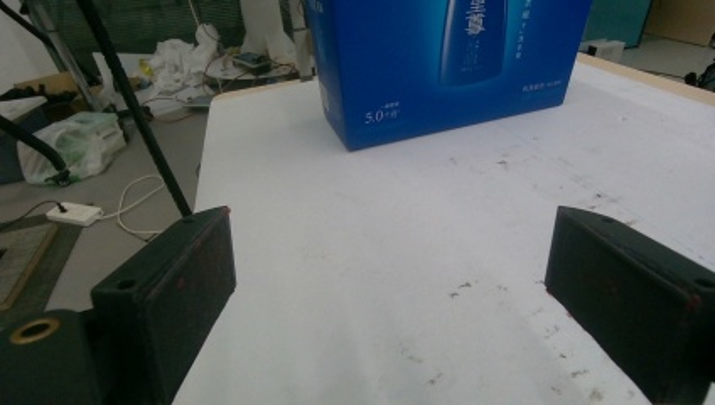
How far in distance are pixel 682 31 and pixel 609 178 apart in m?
3.638

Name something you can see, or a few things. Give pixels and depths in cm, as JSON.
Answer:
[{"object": "carton", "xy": [447, 68], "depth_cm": 37.0}]

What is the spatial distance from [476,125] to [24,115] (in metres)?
2.809

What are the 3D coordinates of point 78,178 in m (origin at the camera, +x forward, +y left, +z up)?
(2.115, 1.619, 0.141)

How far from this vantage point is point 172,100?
2820 mm

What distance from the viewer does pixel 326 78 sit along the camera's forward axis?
15.68 inches

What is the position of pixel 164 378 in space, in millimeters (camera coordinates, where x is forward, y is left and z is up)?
(67, 35, -32)

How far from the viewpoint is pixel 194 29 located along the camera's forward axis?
3.032 meters

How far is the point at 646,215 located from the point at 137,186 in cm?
225.0

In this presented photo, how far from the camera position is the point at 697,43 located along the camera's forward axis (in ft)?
8.943

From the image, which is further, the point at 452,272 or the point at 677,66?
the point at 677,66

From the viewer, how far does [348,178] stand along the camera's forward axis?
1.160ft

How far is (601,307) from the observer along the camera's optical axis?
0.080 meters

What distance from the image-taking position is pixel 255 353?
0.213 meters

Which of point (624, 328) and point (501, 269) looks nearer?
point (624, 328)

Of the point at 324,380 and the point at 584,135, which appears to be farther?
the point at 584,135

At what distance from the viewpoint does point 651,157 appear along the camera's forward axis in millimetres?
319

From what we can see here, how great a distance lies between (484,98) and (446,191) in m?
0.148
